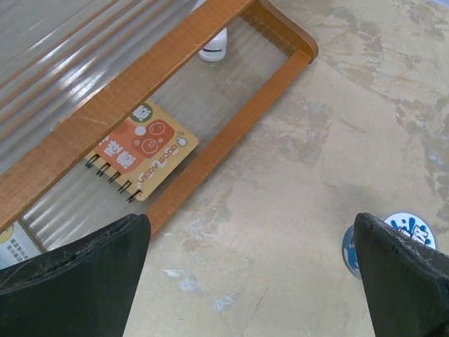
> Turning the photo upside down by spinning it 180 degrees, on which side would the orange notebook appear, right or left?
right
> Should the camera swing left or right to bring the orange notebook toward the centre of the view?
left
